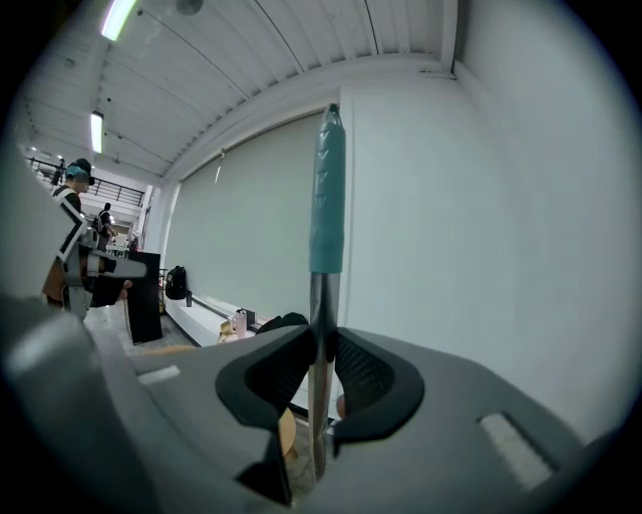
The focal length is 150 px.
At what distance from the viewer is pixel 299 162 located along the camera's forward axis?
3.775 ft

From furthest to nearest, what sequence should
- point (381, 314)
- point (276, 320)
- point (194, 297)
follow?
point (194, 297) → point (276, 320) → point (381, 314)

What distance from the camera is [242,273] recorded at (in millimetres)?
1267

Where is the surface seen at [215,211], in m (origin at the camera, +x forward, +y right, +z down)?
(1.522, -1.306, -0.523)

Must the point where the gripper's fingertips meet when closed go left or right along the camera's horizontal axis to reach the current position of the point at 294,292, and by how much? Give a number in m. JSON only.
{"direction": "left", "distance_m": 0.223}

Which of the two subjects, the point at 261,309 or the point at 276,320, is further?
the point at 261,309

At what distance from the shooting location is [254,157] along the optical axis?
1.365 m

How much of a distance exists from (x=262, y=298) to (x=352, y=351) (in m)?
1.251

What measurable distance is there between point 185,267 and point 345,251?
7.913ft

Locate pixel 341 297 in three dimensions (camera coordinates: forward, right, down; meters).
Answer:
(0.731, 0.077, 0.208)

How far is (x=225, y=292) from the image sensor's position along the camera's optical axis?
134.6cm

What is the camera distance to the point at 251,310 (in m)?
1.207

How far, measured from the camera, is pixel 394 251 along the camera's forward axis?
2.187 ft

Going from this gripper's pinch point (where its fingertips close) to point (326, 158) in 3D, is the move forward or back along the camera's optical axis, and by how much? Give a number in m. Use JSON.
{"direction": "back", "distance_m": 0.024}

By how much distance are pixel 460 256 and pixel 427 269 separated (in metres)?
0.171

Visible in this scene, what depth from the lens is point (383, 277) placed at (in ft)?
2.215

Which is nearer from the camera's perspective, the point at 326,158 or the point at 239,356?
the point at 239,356

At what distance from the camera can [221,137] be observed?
56.29 inches

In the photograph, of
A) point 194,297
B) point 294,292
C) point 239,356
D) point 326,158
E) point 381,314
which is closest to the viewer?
point 239,356

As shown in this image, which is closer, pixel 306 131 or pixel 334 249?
pixel 334 249

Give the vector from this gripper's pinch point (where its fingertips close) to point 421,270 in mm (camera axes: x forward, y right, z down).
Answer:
(508, 438, 14)

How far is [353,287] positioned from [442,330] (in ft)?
1.552

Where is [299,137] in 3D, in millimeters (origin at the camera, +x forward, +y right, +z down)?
(1179, -244, -1092)

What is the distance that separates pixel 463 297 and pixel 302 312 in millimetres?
967

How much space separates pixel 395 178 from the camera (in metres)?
0.688

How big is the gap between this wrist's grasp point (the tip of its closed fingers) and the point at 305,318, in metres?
0.929

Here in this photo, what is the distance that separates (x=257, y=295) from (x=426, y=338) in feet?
3.976
